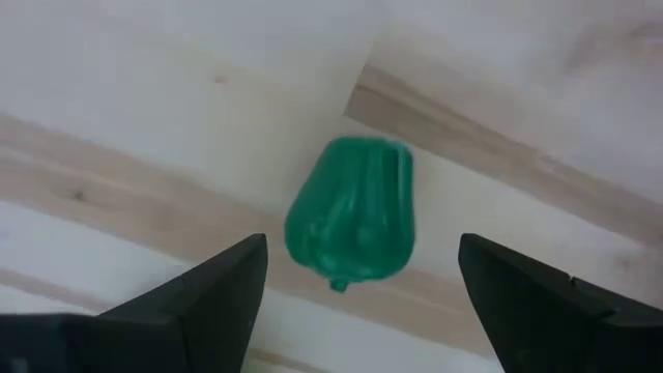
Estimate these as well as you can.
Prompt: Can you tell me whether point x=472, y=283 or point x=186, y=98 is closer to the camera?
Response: point x=472, y=283

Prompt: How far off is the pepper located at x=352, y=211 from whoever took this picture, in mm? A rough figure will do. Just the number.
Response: 111

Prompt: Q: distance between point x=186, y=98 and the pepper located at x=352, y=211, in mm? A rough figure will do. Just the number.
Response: 81

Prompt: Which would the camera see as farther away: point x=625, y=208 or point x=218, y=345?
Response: point x=625, y=208

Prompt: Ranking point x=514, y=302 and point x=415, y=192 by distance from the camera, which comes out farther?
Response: point x=415, y=192

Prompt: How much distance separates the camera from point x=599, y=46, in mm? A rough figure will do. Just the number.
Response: 137

